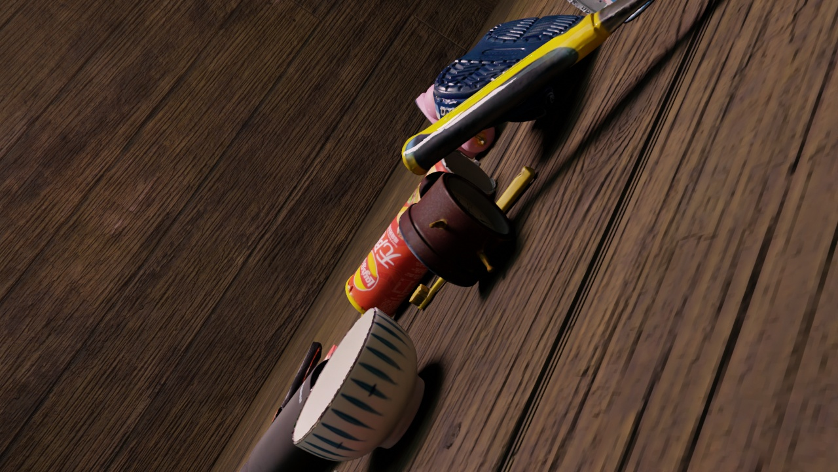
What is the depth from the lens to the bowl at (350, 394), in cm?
45.8
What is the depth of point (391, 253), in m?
0.642
